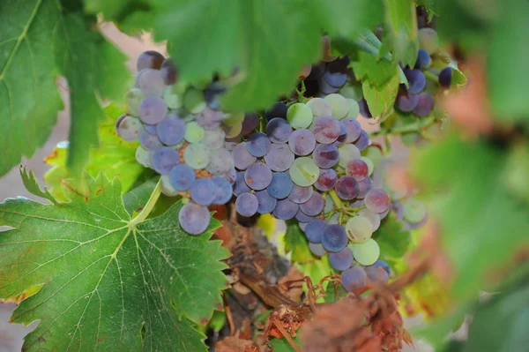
### Does the grape cluster at pixel (181, 138) measure less than 3 cm from side to side?
no

### Does the purple grape at pixel (194, 218) measure less than 2.5 cm from side to side?
yes

### How far does the camera sit from the purple grape at pixel (194, 218)? Report lengths in centimeters. A rough figure will do.
~35 cm

### Depth to the grapevine leaf at pixel (99, 157), please. Report lengths in centimeters. A rough figure will do.
~45 cm

### Quick check: how far is the grapevine leaf at pixel (99, 157) from the purple grape at pixel (194, 218)? Report lengths in centimeters. A rough figure will do.
~12 cm

### Guess how far the grape cluster at pixel (181, 138) is from the lens. Report lengths in centimeters. A rough figure will do.
~34 cm

